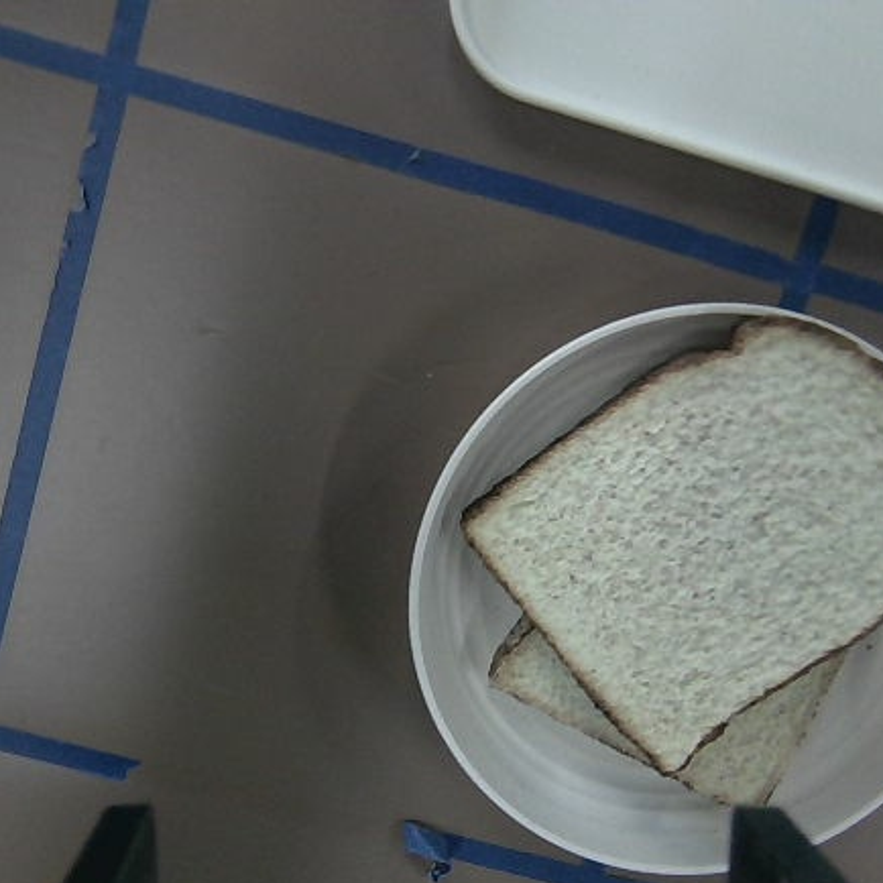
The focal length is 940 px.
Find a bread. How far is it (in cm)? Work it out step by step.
Location: (729, 523)
Edge pixels: (633, 387), (830, 654)
Span in the image = sqrt((830 - 633)^2 + (654 - 387)^2) = 332 px
Actual span: about 11.1 cm
Distance from the camera = focal length * actual span / span in the image = 940 * 11.1 / 332 = 31.4 cm
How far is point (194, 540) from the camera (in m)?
0.327
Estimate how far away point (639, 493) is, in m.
0.304
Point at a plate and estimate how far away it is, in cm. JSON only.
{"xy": [597, 804], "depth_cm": 33.3}
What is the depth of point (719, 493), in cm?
30.0
